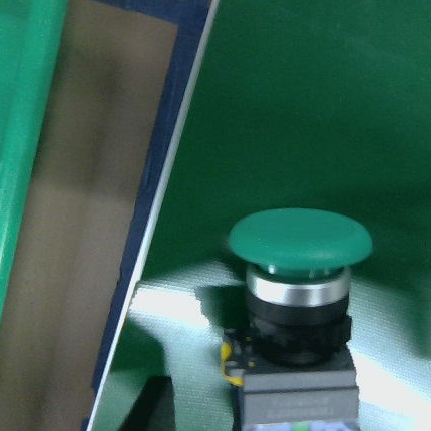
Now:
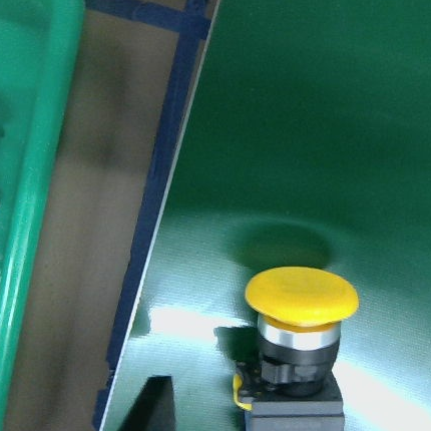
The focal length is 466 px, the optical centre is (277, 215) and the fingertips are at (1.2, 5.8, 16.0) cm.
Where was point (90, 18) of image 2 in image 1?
[77, 5]
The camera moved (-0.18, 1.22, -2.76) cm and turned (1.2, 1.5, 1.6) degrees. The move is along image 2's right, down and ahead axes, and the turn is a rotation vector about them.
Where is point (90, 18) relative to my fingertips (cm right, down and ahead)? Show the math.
Same point in image 1: (77, 5)
Lens distortion: small
With the camera's turn undone = (77, 5) rotated by (-1.2, -1.5, -1.6) degrees = (59, 20)
Disparity in x = 59 - 90 = -31 px
Pixels from centre = 59 - 277 = -218 px
Depth = (focal length * move right - pixels from centre * move ahead) / disparity = (466 * (-0.18) - (-218) * (-2.76)) / (-31) = (-83.88 - 601.68) / (-31) = -685.56 / (-31) = 22.1 cm
Right of the camera = (x - centre x) * depth / focal length = (90 - 277) * 22.1 / 466 = -8.9 cm
Down from the camera = (y - centre y) * depth / focal length = (18 - 215) * 22.1 / 466 = -9.3 cm
From the fingertips = (right, down, depth) - fingertips = (-8.9, -9.3, 22.1) - (1.2, 5.8, 16.0) = (-10.1, -15.1, 6.1) cm
Is that point where the fingertips would close? no
